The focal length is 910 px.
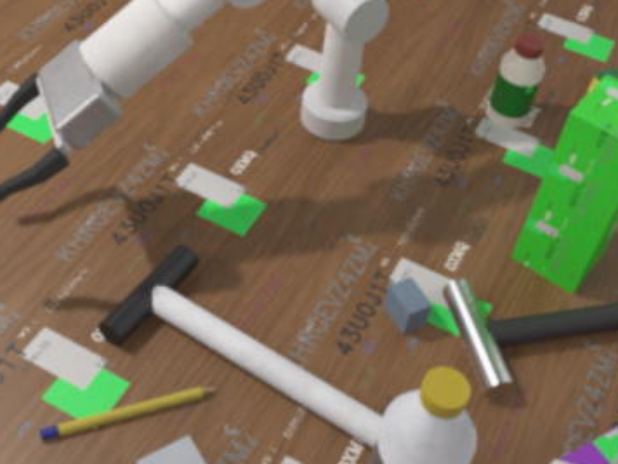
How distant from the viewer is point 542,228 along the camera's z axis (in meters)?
0.86

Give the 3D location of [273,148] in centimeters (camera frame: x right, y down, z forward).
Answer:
(-3.8, -8.9, 97.5)

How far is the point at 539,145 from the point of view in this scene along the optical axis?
3.345 feet

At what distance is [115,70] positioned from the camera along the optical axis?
2.440 ft

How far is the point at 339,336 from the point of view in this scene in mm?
825

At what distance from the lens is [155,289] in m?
0.81

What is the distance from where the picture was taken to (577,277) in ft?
2.84

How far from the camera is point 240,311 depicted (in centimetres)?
83.2

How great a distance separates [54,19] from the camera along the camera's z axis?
108.3 centimetres

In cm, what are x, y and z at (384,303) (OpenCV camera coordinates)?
(6.9, 6.5, 84.9)

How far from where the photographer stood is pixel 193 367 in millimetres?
789

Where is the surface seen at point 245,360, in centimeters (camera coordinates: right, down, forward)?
(-5.4, 10.8, 77.6)
